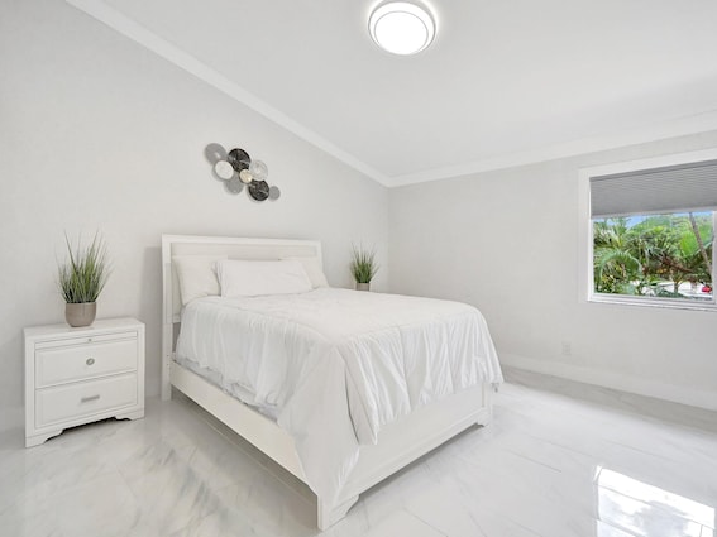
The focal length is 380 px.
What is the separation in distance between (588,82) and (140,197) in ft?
11.0

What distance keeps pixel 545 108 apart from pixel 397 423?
2623 mm

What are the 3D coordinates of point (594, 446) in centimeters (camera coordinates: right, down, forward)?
(138, 104, 221)

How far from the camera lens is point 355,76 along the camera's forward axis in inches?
119

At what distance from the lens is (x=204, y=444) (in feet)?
7.29

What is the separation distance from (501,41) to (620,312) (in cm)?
230

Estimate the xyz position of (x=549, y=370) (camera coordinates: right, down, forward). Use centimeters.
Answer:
(176, 95, 350)

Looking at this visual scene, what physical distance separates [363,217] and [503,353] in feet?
7.27

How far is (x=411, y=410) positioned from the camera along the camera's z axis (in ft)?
6.07

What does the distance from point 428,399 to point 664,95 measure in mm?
2617

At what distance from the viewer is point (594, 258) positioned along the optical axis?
347cm

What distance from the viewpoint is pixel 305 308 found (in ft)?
7.39

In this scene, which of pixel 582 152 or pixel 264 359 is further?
pixel 582 152

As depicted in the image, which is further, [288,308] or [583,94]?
[583,94]

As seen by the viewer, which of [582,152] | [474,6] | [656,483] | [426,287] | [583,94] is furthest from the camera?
[426,287]

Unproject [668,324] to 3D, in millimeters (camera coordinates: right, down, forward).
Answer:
(2369, 426, 2900)

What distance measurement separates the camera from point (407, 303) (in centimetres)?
250

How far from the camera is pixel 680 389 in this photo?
2.84 meters

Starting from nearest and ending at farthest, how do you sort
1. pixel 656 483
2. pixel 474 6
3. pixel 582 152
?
pixel 656 483
pixel 474 6
pixel 582 152

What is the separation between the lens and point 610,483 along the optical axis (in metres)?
1.85

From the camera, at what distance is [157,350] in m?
3.06

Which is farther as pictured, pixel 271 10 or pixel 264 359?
pixel 271 10

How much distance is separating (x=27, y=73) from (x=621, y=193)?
4468mm
